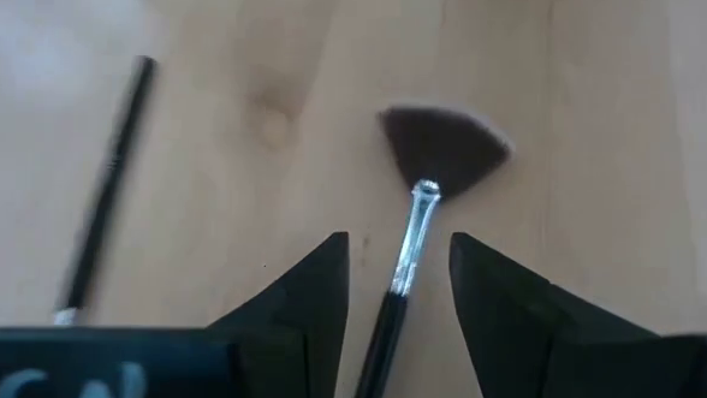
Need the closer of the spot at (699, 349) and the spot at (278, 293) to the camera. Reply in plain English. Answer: That's the spot at (699, 349).
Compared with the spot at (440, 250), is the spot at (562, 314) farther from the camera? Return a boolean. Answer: false
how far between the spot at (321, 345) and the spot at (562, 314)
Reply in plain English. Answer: Looks like 4.4 cm.
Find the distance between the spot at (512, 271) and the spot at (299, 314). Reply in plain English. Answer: 4.5 cm
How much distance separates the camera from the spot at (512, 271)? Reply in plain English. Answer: Approximately 8.0 cm.
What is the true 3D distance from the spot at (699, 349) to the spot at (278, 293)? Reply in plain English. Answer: 5.8 cm
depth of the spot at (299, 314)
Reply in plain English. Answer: Its depth is about 6.4 cm.
